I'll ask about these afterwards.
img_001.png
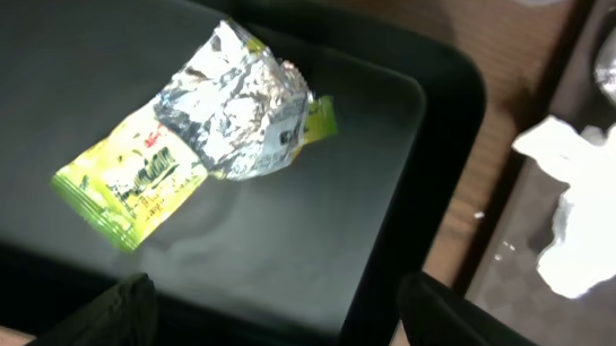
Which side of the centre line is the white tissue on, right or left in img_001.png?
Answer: Right.
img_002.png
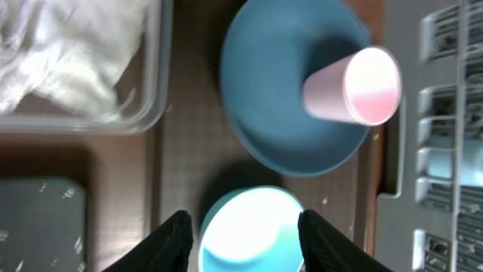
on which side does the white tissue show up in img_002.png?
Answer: Left.
